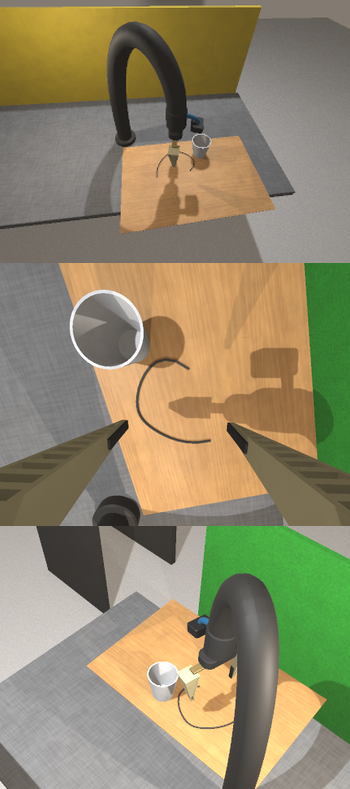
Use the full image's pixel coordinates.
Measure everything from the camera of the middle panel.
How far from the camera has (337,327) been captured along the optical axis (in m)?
0.41

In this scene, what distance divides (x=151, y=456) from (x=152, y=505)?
111 mm

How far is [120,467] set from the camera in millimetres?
266

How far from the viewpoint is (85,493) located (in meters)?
0.28

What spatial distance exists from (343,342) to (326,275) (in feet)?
0.68

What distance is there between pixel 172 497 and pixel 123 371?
262 millimetres

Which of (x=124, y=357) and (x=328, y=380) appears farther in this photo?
(x=328, y=380)

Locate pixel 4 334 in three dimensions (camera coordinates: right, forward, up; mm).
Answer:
(-283, 227, 100)

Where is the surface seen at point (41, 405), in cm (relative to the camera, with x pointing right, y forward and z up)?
(-24.2, 24.7, -2.0)

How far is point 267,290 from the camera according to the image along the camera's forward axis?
0.670 ft

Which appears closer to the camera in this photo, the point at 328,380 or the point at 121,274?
the point at 121,274

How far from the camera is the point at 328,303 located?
417 mm

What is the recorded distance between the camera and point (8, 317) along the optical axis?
222mm

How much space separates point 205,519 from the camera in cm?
28.3

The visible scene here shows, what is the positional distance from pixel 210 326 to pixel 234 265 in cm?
8.8

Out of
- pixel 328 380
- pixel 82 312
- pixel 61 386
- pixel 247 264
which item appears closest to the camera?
pixel 82 312

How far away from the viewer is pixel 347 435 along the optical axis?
43.8cm
